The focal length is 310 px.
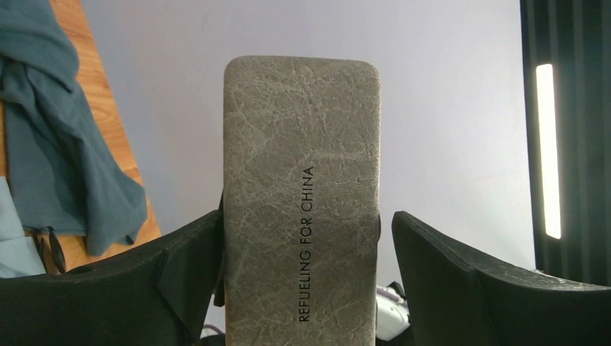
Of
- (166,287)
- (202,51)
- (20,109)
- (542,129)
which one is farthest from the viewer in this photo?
(542,129)

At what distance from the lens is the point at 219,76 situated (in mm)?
670

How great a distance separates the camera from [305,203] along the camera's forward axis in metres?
0.121

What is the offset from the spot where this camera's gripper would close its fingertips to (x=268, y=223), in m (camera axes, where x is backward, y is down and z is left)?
(0.029, 0.000, 0.016)

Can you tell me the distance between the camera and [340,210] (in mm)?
122

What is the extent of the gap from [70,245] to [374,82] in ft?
1.458

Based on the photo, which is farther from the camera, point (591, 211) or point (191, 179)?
point (591, 211)

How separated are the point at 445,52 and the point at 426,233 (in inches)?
29.13

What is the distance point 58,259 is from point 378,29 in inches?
27.48

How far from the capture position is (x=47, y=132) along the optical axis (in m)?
0.379

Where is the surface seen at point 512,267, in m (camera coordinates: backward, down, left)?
(-0.082, 0.024, -0.054)

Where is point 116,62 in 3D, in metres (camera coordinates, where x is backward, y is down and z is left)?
(-0.636, -0.235, 0.402)

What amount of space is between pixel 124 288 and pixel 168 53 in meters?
0.694

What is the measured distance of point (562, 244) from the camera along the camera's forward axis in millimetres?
2149

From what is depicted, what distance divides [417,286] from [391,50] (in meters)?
0.690

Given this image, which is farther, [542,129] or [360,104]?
[542,129]

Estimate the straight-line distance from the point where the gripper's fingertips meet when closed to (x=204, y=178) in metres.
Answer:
0.608

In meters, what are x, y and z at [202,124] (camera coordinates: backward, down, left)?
(-0.684, -0.114, 0.238)

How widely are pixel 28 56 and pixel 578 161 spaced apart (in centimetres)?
250.0

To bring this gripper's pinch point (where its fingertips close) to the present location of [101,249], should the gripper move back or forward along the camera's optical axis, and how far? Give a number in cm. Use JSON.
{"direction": "forward", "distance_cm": 27.2}

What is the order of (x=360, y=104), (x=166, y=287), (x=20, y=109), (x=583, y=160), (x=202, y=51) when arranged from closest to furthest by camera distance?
1. (x=166, y=287)
2. (x=360, y=104)
3. (x=20, y=109)
4. (x=202, y=51)
5. (x=583, y=160)

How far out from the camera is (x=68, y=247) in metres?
0.387

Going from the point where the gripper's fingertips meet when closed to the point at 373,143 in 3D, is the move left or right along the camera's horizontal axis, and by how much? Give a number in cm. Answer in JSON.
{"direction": "right", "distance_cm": 2.5}

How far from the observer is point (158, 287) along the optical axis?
0.082m

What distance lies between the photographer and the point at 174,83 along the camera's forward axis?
0.660m

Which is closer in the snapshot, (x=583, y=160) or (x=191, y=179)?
(x=191, y=179)

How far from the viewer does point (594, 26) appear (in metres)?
1.632
